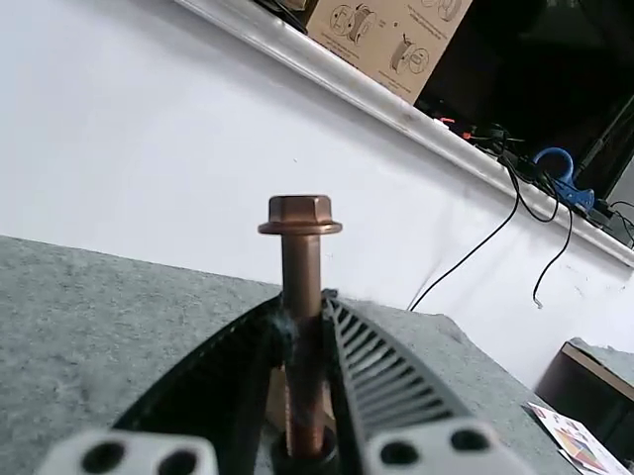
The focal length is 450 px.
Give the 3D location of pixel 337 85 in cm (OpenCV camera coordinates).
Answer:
(2.2, -16.3, 47.5)

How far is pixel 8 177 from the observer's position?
359 mm

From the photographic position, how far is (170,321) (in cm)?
37.5

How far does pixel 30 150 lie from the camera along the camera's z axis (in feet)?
1.174

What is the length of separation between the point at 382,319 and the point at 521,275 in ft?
1.358

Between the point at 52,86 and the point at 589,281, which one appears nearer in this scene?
the point at 52,86

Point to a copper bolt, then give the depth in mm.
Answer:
(299, 259), 106 mm

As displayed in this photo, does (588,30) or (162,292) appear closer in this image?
(162,292)

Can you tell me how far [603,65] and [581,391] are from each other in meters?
0.883

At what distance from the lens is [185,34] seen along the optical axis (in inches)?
14.85

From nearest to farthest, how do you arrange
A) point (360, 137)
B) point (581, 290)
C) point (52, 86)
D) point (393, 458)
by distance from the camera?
point (393, 458), point (52, 86), point (360, 137), point (581, 290)

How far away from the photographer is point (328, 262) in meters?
0.596

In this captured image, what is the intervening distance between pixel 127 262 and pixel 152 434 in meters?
0.385

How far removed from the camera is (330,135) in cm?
50.6

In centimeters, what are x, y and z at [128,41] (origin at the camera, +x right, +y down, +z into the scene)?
(-15.0, -15.8, 35.7)

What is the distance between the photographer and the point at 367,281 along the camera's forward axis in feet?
2.155

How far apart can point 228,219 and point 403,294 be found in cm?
35.3

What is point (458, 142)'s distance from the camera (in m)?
0.630
